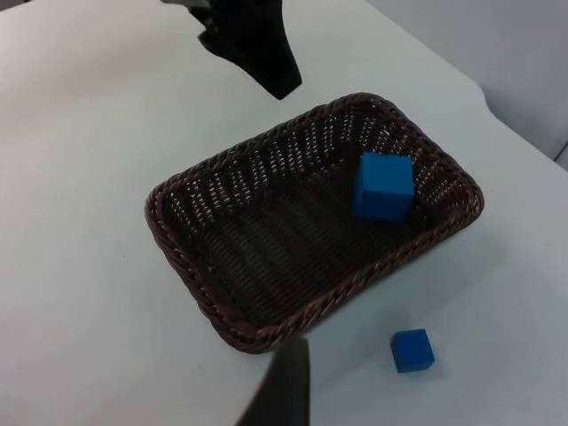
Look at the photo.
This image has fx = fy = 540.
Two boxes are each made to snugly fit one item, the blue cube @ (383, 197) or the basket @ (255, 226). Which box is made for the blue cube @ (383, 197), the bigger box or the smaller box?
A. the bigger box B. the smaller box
B

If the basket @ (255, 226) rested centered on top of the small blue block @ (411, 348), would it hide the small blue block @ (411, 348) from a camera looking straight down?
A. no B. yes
B

